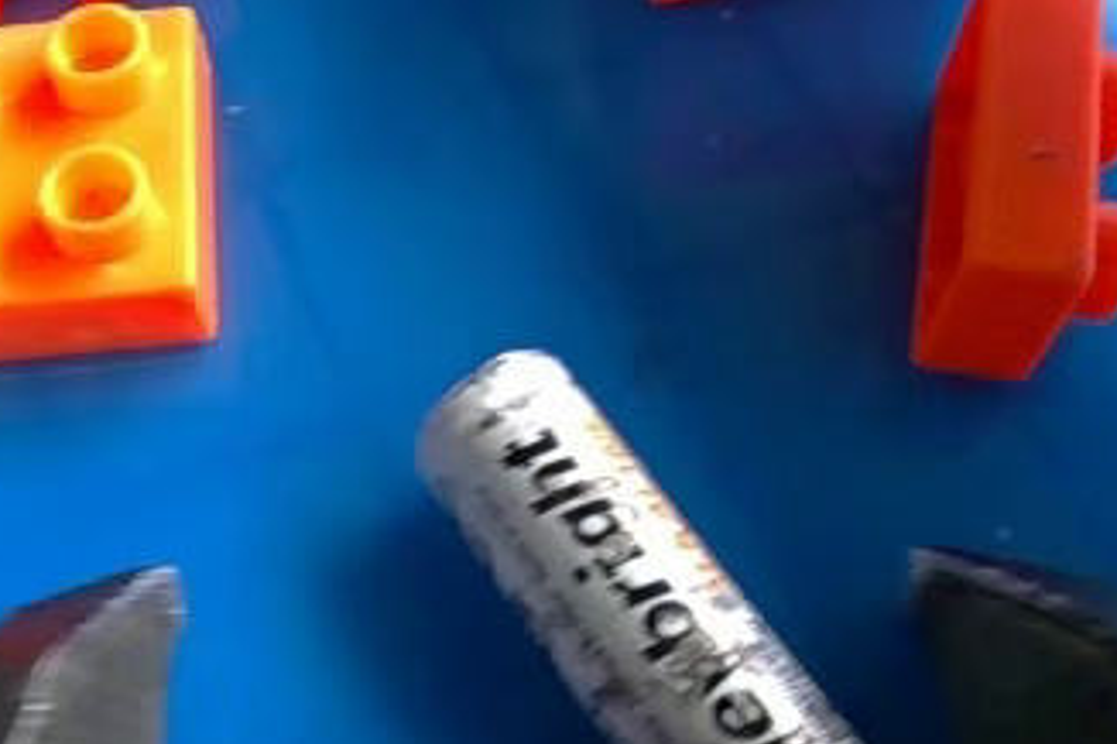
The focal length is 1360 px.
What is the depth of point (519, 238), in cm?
12.3
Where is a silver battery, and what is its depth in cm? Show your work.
Pixel: (673, 660)
Opposite edges: (592, 716), (748, 604)
Span in pixels = sqrt((748 - 592)^2 + (716 - 604)^2) = 192 px
Physical span ≈ 1.3 cm
Depth = focal length * physical span / span in pixels = 1360 * 1.3 / 192 = 9.2 cm
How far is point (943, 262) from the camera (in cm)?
10.8
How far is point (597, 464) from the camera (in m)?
0.10
